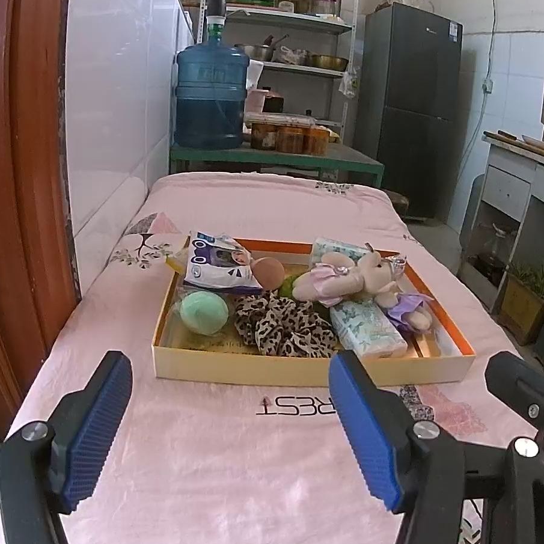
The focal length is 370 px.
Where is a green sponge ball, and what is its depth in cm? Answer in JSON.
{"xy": [204, 313], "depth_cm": 32.3}
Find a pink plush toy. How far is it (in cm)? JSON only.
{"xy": [347, 278], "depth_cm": 35.3}
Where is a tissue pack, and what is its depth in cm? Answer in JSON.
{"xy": [368, 329], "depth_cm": 32.3}
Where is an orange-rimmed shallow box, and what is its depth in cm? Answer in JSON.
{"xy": [315, 370], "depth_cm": 28.8}
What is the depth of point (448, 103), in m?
2.007
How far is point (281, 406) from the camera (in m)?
0.276
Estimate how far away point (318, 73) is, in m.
2.112
